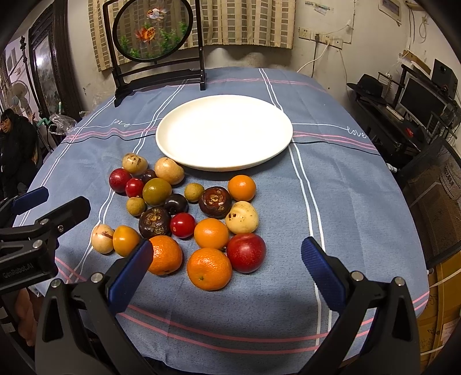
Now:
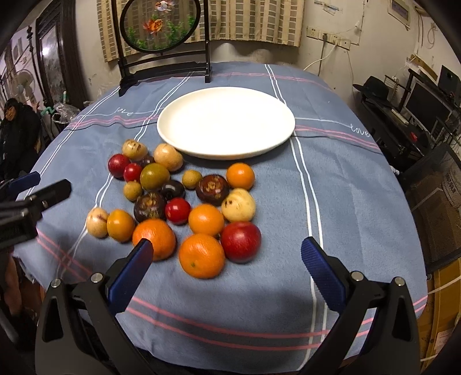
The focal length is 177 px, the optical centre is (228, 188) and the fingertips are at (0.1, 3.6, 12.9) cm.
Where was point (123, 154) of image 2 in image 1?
[123, 169]
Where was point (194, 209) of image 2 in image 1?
[199, 223]
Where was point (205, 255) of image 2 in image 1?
[212, 268]
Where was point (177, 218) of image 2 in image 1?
[182, 233]
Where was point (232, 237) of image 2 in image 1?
[238, 250]
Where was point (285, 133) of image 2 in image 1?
[284, 141]
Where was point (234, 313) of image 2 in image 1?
[243, 320]
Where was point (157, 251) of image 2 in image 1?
[165, 266]
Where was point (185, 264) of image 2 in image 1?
[193, 278]
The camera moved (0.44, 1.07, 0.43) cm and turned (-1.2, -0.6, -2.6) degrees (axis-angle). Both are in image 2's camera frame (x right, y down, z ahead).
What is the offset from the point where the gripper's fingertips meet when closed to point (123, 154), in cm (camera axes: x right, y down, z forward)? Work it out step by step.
In image 1: (123, 169)
Lens distortion: too large to triangulate
Depth ~ 24.5 cm
Right of the camera ~ -16.9 cm
Down from the camera ~ -5.5 cm
Offset = (right, down, depth) - fingertips = (-16.9, -5.5, 24.5) - (0.1, 3.6, 12.9) = (-17.0, -9.1, 11.6) cm
Is that point where the fingertips would close? no
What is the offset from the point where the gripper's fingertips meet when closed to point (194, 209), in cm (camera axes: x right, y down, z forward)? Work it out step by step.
In image 1: (199, 223)
Lens distortion: small
Corrected for the turn = (199, 223) rotated by (1.2, 0.6, 2.6) degrees = (200, 218)
Disparity in y = 218 - 209 = 9 px, too small to triangulate
Depth ~ 18.2 cm
Right of the camera = (x - centre x) * depth / focal length = (194 - 228) * 18.2 / 177 = -3.5 cm
Down from the camera = (y - centre y) * depth / focal length = (209 - 188) * 18.2 / 177 = 2.2 cm
Offset = (right, down, depth) - fingertips = (-3.5, 2.2, 18.2) - (0.1, 3.6, 12.9) = (-3.6, -1.4, 5.3) cm
Is that point where the fingertips would close? no
